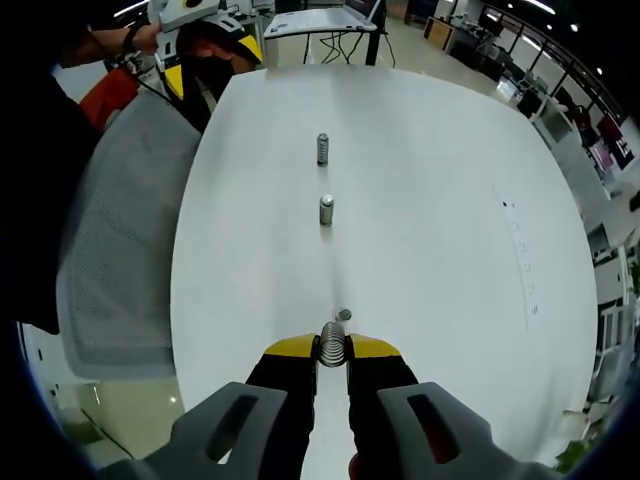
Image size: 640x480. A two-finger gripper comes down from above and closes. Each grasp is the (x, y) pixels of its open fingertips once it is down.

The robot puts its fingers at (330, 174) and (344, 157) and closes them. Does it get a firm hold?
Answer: No

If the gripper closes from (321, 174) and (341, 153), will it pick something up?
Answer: No

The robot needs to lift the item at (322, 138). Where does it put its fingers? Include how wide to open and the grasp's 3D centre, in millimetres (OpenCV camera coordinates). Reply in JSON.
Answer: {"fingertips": [[314, 159], [330, 145]], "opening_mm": 36, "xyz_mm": [-8, -129, 275]}

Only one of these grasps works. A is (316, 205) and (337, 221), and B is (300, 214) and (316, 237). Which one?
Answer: A

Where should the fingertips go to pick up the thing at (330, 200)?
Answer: [[306, 199], [347, 230]]

